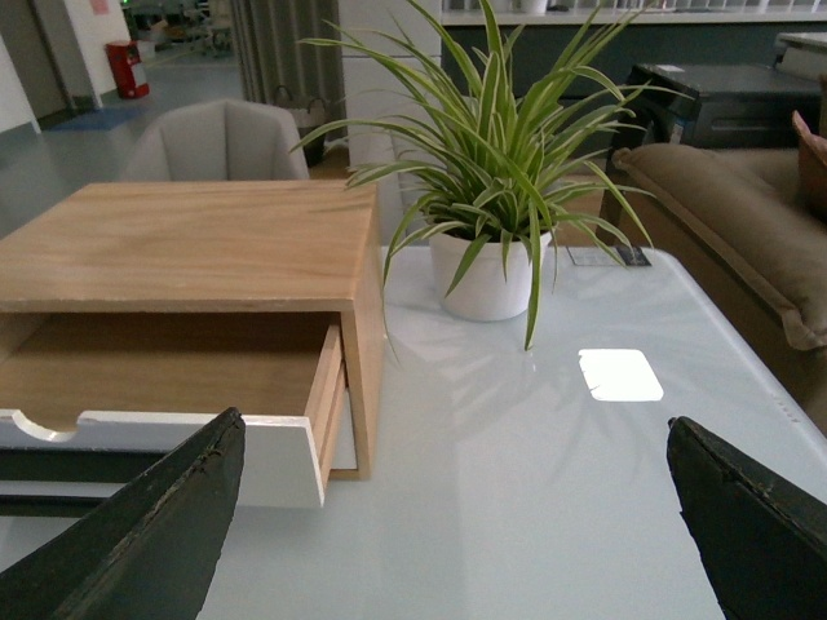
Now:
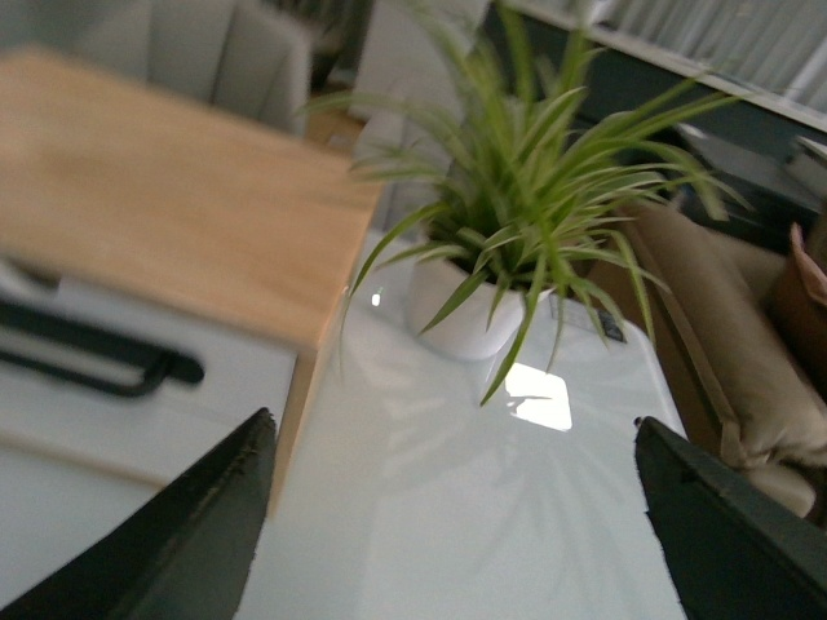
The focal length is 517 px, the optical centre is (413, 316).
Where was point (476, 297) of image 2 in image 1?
[487, 257]
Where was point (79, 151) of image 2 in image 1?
[144, 232]
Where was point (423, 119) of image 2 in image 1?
[393, 127]
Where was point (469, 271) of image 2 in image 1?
[473, 238]
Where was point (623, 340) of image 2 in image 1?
[648, 264]
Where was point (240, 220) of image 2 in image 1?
[272, 240]
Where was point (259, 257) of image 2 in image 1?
[293, 258]
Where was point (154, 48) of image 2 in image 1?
[170, 165]
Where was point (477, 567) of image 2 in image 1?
[557, 473]
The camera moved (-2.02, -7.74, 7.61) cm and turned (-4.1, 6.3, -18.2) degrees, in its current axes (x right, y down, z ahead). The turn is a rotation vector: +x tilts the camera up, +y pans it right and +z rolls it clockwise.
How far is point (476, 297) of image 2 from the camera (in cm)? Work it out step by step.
In image 1: (487, 257)
Lens distortion: small
Corrected for the turn = (487, 257) rotated by (4.1, -6.3, 18.2) degrees = (451, 238)
Shift in y = 238 - 297 = -59 px
Pixels from centre = 238 - 316 = -78 px
Depth = (focal length × move down - pixels from centre × move ahead) / shift = (517 × (-7.74) - (-78) × 7.61) / (-59) = (-4001.58 - (-593.58)) / (-59) = -3408 / (-59) = 57.8 cm
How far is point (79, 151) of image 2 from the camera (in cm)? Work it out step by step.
In image 1: (144, 232)
Lens distortion: small
Corrected for the turn = (144, 232) rotated by (4.1, -6.3, 18.2) degrees = (112, 91)
Shift in y = 91 - 151 = -60 px
Pixels from centre = 91 - 316 = -225 px
Depth = (focal length × move down - pixels from centre × move ahead) / shift = (517 × (-7.74) - (-225) × 7.61) / (-60) = (-4001.58 - (-1712.25)) / (-60) = -2289.33 / (-60) = 38.2 cm
